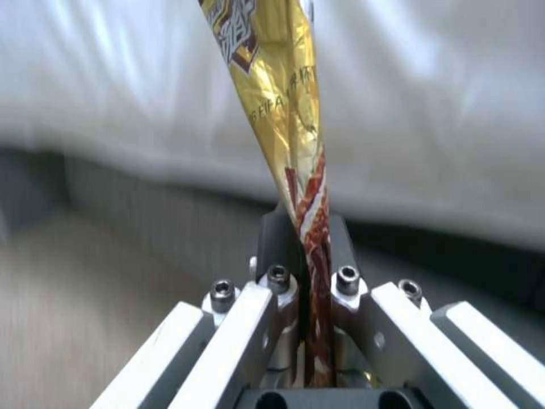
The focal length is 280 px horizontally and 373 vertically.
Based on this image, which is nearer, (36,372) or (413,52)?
(413,52)

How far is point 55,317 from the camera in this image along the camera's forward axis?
35.5cm

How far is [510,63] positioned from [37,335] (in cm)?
53.4

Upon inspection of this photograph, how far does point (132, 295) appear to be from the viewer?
0.394 m

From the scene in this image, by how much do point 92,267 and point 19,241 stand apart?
0.128 m

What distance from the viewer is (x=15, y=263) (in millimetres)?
401

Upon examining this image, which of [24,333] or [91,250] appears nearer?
[24,333]

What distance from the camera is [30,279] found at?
0.388m

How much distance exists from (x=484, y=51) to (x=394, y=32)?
0.069 m

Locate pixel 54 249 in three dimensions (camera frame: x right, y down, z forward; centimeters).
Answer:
(-34.8, 5.1, 42.7)

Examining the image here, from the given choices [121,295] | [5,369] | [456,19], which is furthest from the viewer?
[121,295]

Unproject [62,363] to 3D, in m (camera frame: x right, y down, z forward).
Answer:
(-0.250, 0.139, 0.319)

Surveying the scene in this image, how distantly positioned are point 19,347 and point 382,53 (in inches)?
18.51

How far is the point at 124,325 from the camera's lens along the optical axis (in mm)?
358

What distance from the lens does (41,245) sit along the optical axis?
16.95 inches

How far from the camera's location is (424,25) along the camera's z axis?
229 millimetres

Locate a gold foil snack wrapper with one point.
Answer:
[284,96]

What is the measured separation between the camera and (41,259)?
16.19 inches
